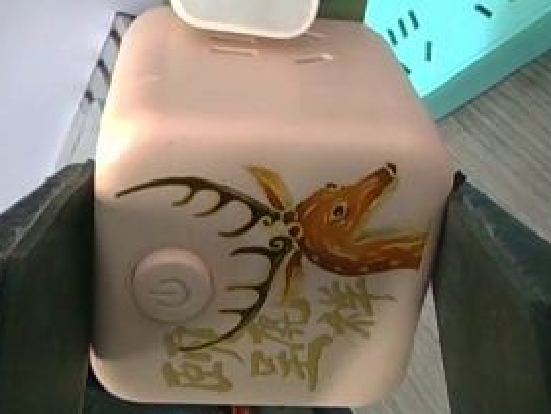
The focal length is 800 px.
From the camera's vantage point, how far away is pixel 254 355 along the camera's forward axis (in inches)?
5.34

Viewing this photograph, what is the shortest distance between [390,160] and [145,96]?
0.127ft

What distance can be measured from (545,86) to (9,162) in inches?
19.83

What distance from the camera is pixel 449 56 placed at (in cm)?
28.5

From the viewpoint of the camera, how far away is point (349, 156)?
0.120 metres

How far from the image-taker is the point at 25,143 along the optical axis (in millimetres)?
668

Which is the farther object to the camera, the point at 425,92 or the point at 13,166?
the point at 13,166

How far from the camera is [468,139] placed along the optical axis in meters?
0.316

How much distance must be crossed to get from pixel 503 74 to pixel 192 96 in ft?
0.637

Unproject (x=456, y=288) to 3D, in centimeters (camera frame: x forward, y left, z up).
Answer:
(13.3, -3.0, -1.3)

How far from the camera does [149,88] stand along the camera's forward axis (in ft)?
0.409

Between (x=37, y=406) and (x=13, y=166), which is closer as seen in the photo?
(x=37, y=406)

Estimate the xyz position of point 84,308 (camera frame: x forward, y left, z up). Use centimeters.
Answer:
(13.2, 3.1, -1.6)

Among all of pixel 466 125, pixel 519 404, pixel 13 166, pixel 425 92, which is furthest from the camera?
pixel 13 166

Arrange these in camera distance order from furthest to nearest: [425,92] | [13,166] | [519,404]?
[13,166]
[425,92]
[519,404]

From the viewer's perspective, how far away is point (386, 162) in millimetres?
121

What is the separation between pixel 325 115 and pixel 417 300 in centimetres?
3.5

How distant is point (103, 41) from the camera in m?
0.637

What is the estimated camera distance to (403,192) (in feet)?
0.404

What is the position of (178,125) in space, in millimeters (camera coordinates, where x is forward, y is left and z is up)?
(117, 14, 12)

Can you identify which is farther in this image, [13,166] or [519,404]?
[13,166]

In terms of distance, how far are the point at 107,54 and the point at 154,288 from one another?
537mm

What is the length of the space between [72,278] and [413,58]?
20.5 cm
